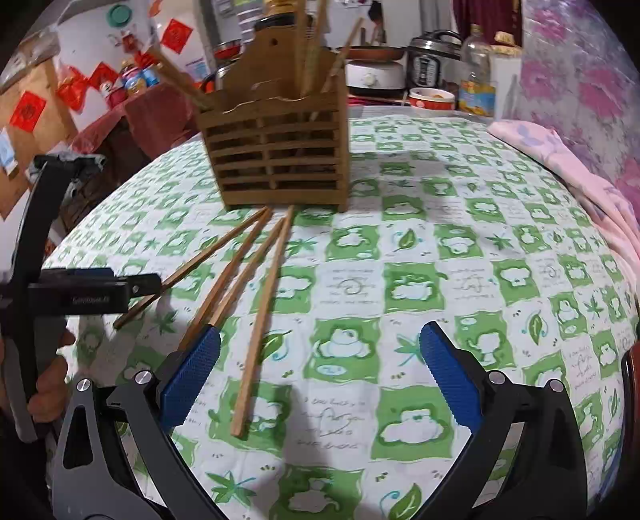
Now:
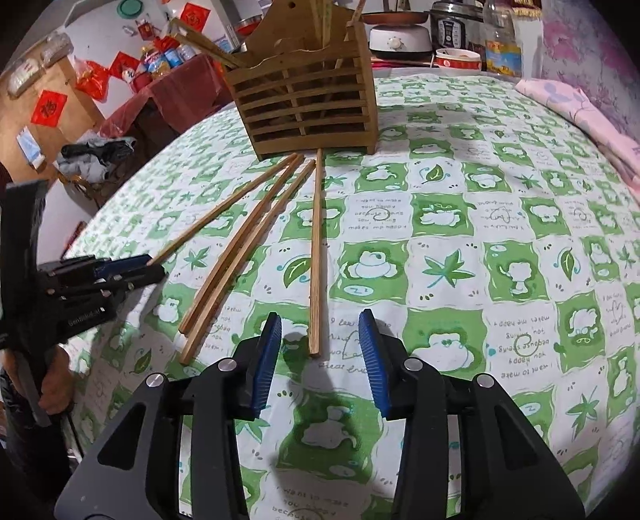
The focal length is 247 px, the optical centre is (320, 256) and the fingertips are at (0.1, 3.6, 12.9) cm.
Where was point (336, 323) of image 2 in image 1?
[309, 402]
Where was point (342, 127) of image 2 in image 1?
[314, 184]
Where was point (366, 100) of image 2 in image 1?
[340, 157]
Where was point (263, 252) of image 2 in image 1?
[233, 323]
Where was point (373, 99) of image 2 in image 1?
[346, 153]
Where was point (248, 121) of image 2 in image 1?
[217, 169]
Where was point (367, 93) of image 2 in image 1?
[341, 150]
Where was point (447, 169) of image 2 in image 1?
[419, 233]
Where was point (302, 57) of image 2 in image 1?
[278, 106]
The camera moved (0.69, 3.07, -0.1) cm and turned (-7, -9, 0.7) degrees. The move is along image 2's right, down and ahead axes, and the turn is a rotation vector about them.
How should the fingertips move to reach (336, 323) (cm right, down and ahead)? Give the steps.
In image 1: (309, 402)
Lens distortion: too large to triangulate
Estimated depth ≈ 12.9 cm
Right of the camera = (x − centre x) × depth / focal length = (336 − 320) × 12.9 / 247 = 0.8 cm
Down from the camera = (y − centre y) × depth / focal length = (323 − 256) × 12.9 / 247 = 3.5 cm
Offset = (right, down, depth) − fingertips = (0.8, 3.5, 12.9) − (0.1, 3.6, 12.9) = (0.7, -0.1, 0.0) cm
Between the fingers? yes
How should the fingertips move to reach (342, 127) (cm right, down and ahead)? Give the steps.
In image 1: (314, 184)
Lens distortion: too large to triangulate
Estimated depth ≈ 22.4 cm
Right of the camera ≈ 2.2 cm
Down from the camera ≈ -13.1 cm
Offset = (right, down, depth) − fingertips = (2.2, -13.1, 22.4) − (0.1, 3.6, 12.9) = (2.1, -16.7, 9.5) cm
Between the fingers? no
